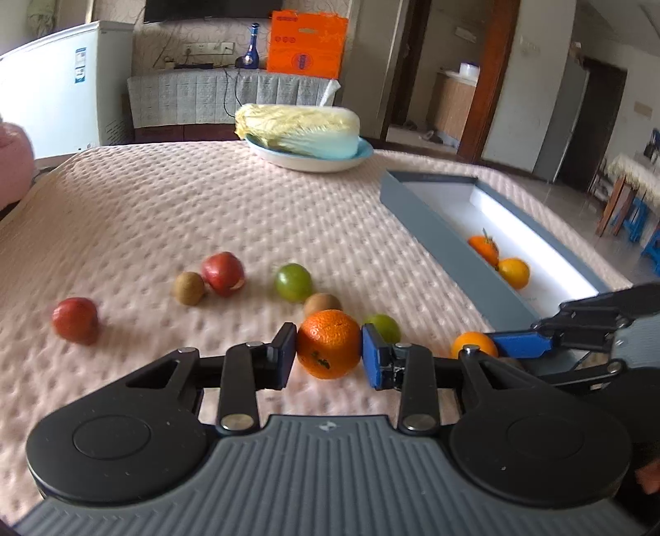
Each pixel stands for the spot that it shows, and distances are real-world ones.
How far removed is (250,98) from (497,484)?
71.49 inches

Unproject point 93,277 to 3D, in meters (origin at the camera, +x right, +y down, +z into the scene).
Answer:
(-0.199, 0.016, 0.203)

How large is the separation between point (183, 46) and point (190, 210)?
201.7cm

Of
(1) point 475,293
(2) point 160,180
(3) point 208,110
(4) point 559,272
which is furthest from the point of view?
(3) point 208,110

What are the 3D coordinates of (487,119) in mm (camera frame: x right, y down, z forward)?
(1410, -1240, 2282)

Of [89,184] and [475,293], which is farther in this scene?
[89,184]

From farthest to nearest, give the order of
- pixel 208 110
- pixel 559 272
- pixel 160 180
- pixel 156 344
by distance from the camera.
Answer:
pixel 208 110
pixel 160 180
pixel 559 272
pixel 156 344

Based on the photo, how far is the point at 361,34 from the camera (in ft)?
5.577

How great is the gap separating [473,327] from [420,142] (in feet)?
9.653

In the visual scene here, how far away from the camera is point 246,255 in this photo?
0.262 m

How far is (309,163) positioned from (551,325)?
34.7cm

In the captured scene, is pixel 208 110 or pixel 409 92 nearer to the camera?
pixel 208 110

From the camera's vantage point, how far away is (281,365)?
0.108 meters

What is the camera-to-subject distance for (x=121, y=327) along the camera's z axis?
0.577 ft

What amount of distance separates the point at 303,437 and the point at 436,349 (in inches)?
7.09

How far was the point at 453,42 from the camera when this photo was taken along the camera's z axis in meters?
2.784

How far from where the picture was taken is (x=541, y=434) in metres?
0.046

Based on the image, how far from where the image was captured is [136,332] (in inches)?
6.91

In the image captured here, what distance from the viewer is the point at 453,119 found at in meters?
2.913

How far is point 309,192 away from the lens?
1.249 feet

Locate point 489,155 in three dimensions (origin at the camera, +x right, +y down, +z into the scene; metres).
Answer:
(1.525, -0.985, 2.538)

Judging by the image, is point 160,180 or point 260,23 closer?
point 160,180

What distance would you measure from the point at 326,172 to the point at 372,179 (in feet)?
0.228
